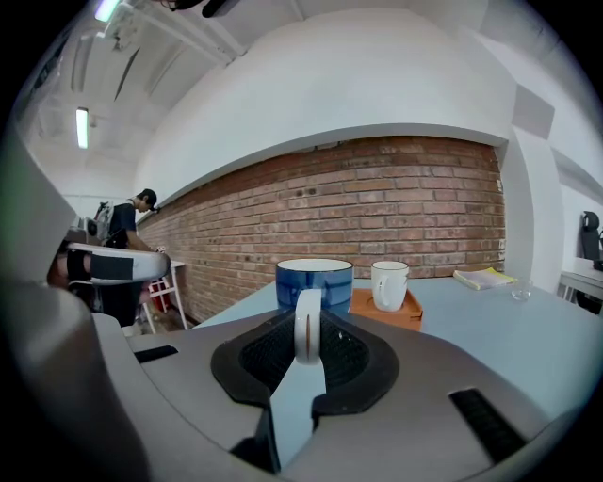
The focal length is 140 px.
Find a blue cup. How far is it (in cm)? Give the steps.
Position in the image: (332, 277)
Endpoints: (276, 283), (352, 285)
Size in pixels = √((352 - 276)² + (285 - 283)²) = 76 px
Physical size ≈ 6.7 cm
Distance = focal length · physical size / size in pixels = 140 · 6.7 / 76 = 12.3 cm
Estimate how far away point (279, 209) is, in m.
0.764
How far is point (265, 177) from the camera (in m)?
0.785
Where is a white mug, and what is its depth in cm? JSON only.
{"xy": [388, 275], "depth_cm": 23.3}
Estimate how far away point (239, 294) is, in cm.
92.3
